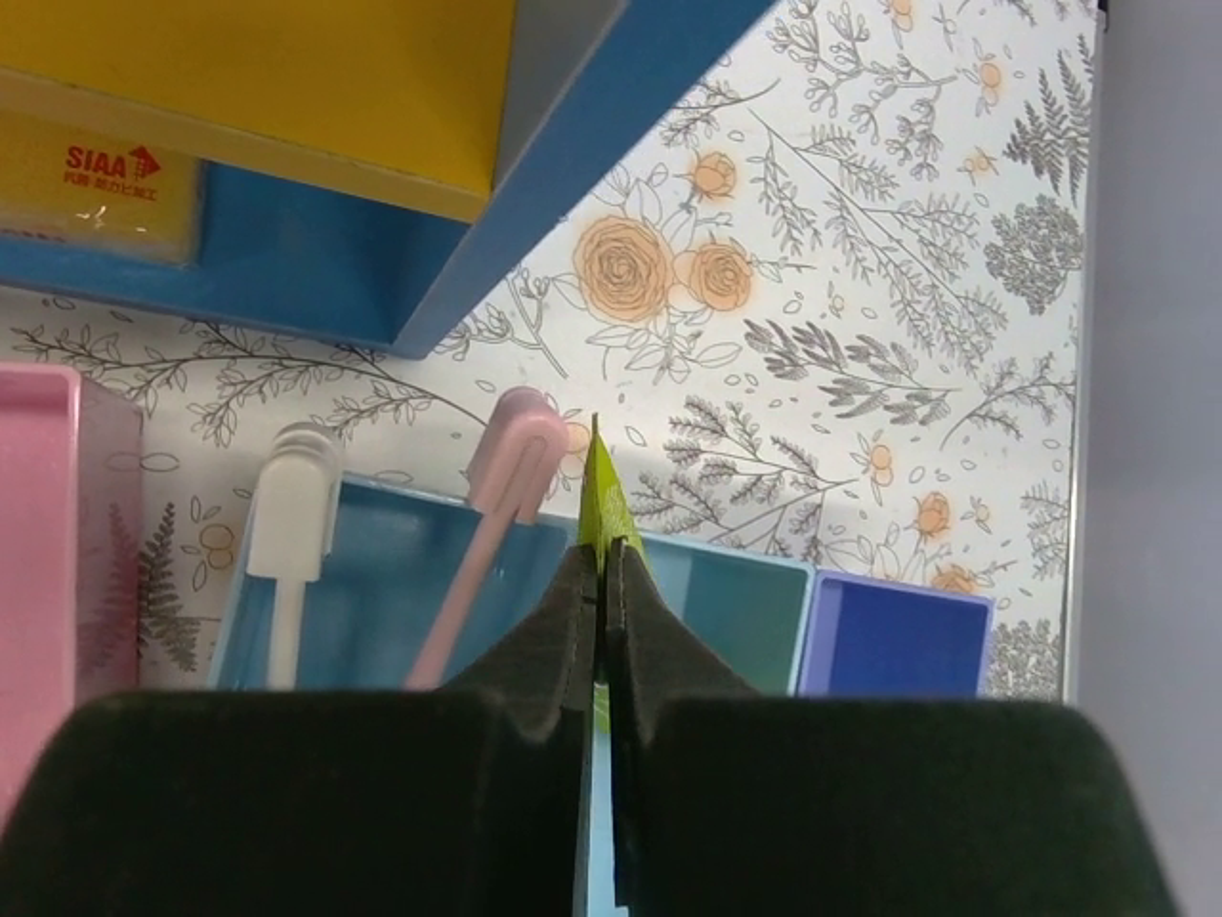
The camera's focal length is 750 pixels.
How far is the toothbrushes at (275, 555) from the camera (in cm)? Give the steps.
Actual span ≈ 1.5 cm
Edges: (244, 550), (321, 564)
Apparent span = √((321 - 244)² + (564 - 550)²) = 78 px
Distance = focal length × actual span / apparent span = 750 × 1.5 / 78 = 14.4 cm
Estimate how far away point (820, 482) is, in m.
0.307
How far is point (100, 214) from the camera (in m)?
0.180
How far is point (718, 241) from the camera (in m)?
0.291
